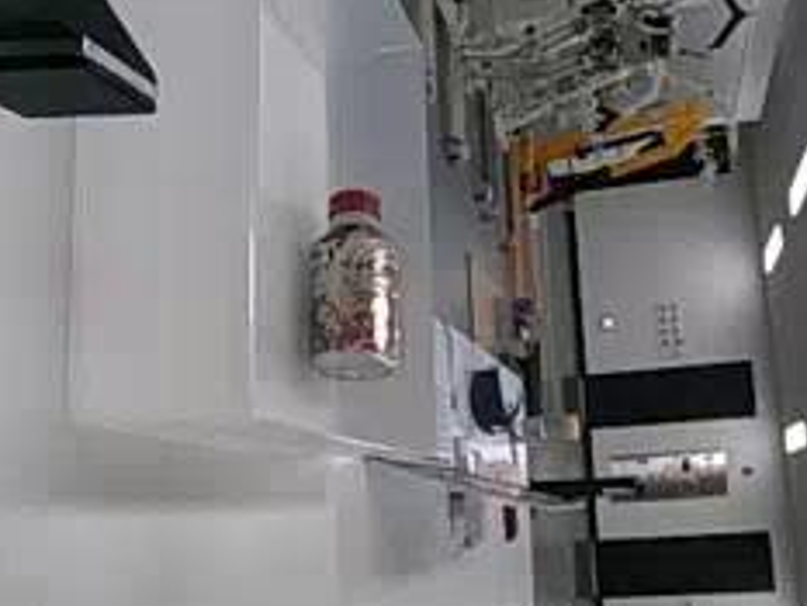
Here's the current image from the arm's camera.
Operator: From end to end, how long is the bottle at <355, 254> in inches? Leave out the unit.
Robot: 5.3
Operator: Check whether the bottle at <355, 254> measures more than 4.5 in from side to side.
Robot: no
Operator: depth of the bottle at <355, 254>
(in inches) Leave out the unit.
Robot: 20.4
